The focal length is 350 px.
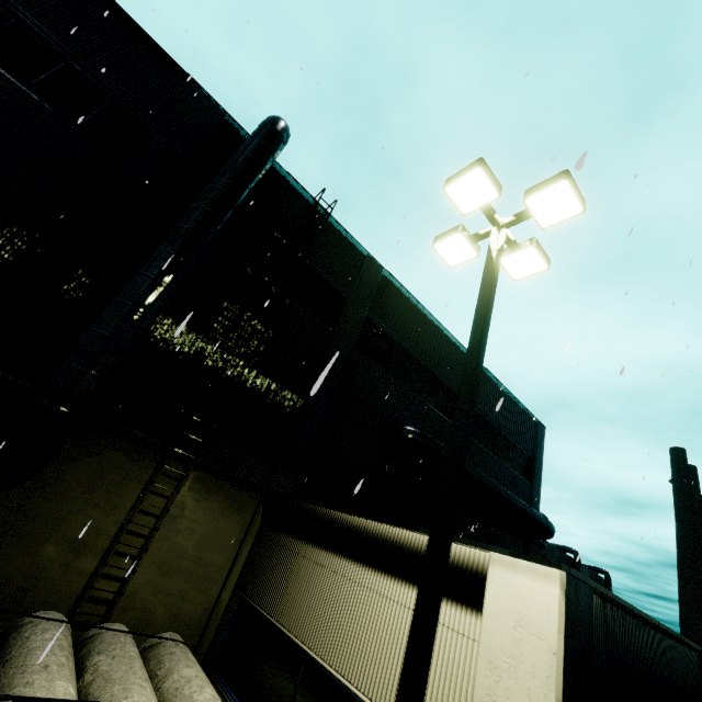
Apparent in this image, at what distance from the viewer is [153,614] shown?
826 centimetres

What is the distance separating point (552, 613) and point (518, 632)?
490 millimetres

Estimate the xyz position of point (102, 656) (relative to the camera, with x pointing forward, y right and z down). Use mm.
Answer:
(5496, -3890, 4783)

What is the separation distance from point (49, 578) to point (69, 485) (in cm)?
182

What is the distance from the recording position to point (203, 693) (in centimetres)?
536

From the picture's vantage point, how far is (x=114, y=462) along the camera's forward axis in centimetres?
831

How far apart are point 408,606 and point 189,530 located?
614 centimetres

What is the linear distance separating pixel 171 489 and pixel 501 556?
7845mm

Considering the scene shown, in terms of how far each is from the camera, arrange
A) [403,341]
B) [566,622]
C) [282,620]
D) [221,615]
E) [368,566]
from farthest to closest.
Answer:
1. [403,341]
2. [221,615]
3. [282,620]
4. [368,566]
5. [566,622]

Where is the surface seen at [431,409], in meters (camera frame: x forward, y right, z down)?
(16.14, 3.71, 2.70)

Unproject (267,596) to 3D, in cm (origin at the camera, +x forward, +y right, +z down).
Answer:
(817, -195, 571)

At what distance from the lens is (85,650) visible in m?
5.77

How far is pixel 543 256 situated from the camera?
630 centimetres

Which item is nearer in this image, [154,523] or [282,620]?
[282,620]

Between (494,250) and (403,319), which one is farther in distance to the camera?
(403,319)

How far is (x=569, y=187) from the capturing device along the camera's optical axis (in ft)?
16.9

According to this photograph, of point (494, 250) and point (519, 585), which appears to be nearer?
point (519, 585)

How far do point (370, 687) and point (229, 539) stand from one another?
5566mm

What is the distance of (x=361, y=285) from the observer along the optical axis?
47.1 ft

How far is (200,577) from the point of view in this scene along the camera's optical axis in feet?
29.6

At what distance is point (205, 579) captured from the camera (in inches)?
358

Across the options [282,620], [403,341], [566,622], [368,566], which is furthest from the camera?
[403,341]

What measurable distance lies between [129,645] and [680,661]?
10754 millimetres
